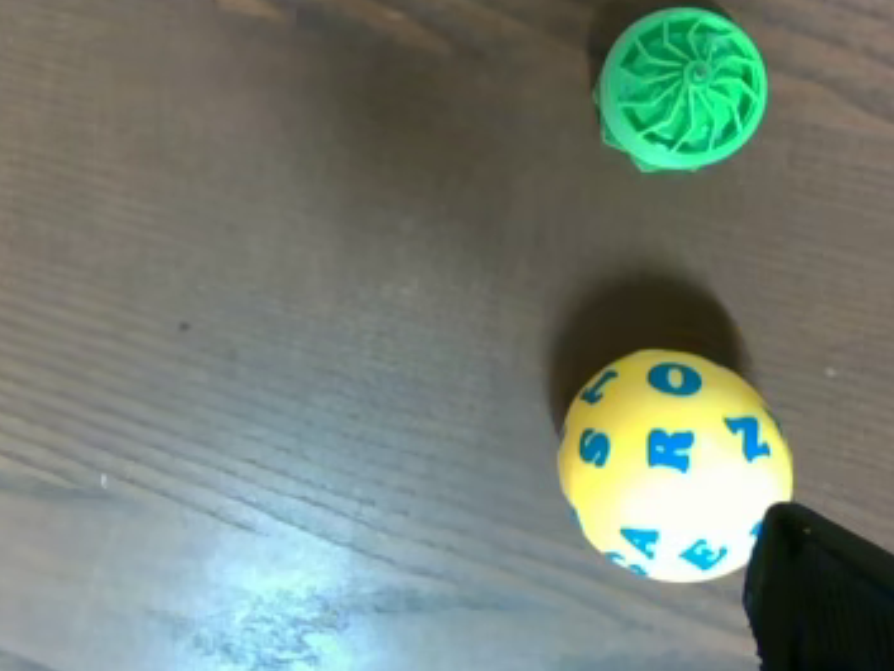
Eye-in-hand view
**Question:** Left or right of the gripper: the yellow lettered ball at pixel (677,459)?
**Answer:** Right.

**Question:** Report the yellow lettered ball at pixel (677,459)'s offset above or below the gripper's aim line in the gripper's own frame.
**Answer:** Down by 0.072 m.

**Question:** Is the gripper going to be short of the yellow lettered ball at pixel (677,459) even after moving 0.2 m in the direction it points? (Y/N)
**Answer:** N.

